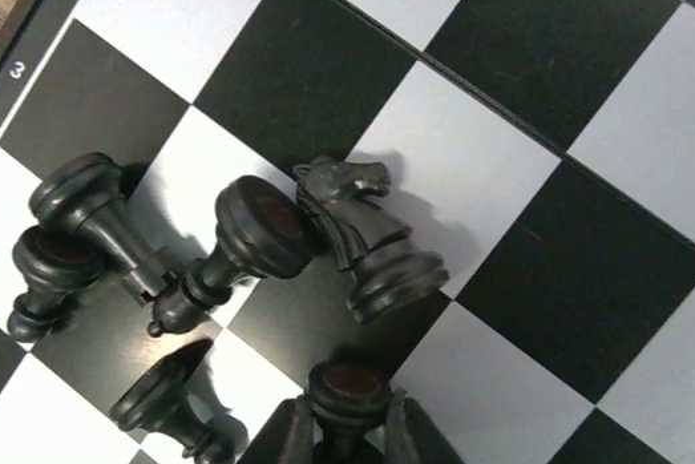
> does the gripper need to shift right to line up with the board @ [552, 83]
Yes.
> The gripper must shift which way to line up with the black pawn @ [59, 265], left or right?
Left.
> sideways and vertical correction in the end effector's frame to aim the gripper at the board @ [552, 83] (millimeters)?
36 millimeters to the right, 58 millimeters up.
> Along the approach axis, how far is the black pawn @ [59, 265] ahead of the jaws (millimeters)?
11 millimeters.
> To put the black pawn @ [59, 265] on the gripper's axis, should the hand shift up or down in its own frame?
Up.
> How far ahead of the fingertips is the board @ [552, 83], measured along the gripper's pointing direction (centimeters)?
2.4 centimeters.
